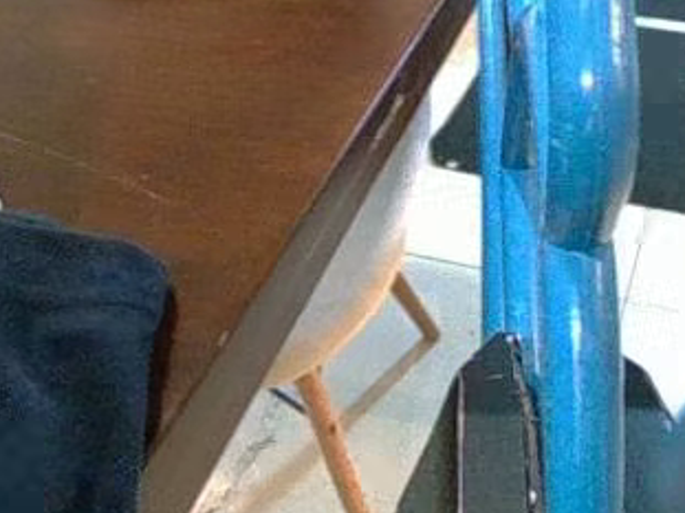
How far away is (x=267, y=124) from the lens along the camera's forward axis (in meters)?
0.354

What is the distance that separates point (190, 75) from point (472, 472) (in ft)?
1.104

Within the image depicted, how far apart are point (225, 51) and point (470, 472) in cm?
35.1

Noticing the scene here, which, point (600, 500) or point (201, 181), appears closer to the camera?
point (600, 500)

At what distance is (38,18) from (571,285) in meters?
0.441

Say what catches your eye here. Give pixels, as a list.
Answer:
- blue wire (584, 47)

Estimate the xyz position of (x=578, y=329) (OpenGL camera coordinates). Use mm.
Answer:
(17, -5, -63)

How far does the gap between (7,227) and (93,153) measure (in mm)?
105

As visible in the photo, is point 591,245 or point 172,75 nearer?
point 591,245

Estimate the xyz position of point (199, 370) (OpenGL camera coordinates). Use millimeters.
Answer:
(-39, -32, -262)

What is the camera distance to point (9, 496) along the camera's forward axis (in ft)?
0.663

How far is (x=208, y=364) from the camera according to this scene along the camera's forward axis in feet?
0.867

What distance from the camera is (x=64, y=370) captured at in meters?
0.235

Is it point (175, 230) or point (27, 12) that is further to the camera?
point (27, 12)

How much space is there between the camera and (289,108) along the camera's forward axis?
1.184 ft

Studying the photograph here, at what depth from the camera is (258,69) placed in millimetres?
389

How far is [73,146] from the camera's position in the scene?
0.359 meters

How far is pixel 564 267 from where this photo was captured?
63 millimetres
